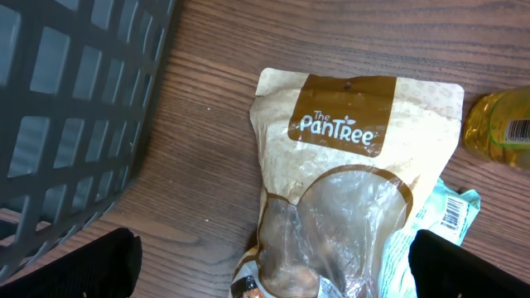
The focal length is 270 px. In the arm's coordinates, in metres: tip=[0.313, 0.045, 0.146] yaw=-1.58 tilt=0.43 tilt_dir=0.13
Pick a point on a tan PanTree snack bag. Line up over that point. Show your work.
Tan PanTree snack bag: at (358, 133)
Spot straight below the gripper: (274, 189)
Error right in the picture ~ 0.061 m
Error up in the picture ~ 0.043 m
Picture right, in the arm's axes = (cos(yaw), sin(yaw)) = (cos(-1.58), sin(-1.58)) = (-0.009, -1.000)
Picture up, in the arm's axes = (-sin(yaw), cos(yaw)) = (1.000, -0.009)
Move = error right * picture right + error up * picture up = 0.061 * (-0.009, -1.000) + 0.043 * (1.000, -0.009) = (0.042, -0.061) m
New position = tip + move = (0.313, 0.045) + (0.042, -0.061) = (0.355, -0.016) m
Distance to move = sqrt(0.042**2 + (-0.061)**2) = 0.074 m
Lined up already (within 0.02 m)? 0.074 >= 0.02, so no
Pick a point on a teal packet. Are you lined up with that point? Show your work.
Teal packet: at (448, 213)
Spot straight below the gripper: (274, 189)
Error right in the picture ~ 0.140 m
Error up in the picture ~ -0.021 m
Picture right, in the arm's axes = (cos(yaw), sin(yaw)) = (cos(-1.58), sin(-1.58)) = (-0.009, -1.000)
Picture up, in the arm's axes = (-sin(yaw), cos(yaw)) = (1.000, -0.009)
Move = error right * picture right + error up * picture up = 0.140 * (-0.009, -1.000) + (-0.021) * (1.000, -0.009) = (-0.022, -0.140) m
New position = tip + move = (0.313, 0.045) + (-0.022, -0.140) = (0.291, -0.095) m
Distance to move = sqrt((-0.022)**2 + (-0.140)**2) = 0.142 m
Lined up (within 0.02 m)? 0.142 >= 0.02, so no
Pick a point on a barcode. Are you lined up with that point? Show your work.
Barcode: at (516, 131)
Spot straight below the gripper: (274, 189)
Error right in the picture ~ 0.166 m
Error up in the picture ~ 0.046 m
Picture right, in the arm's axes = (cos(yaw), sin(yaw)) = (cos(-1.58), sin(-1.58)) = (-0.009, -1.000)
Picture up, in the arm's axes = (-sin(yaw), cos(yaw)) = (1.000, -0.009)
Move = error right * picture right + error up * picture up = 0.166 * (-0.009, -1.000) + 0.046 * (1.000, -0.009) = (0.045, -0.166) m
New position = tip + move = (0.313, 0.045) + (0.045, -0.166) = (0.358, -0.121) m
Distance to move = sqrt(0.045**2 + (-0.166)**2) = 0.172 m
Lined up (within 0.02 m)? 0.172 >= 0.02, so no
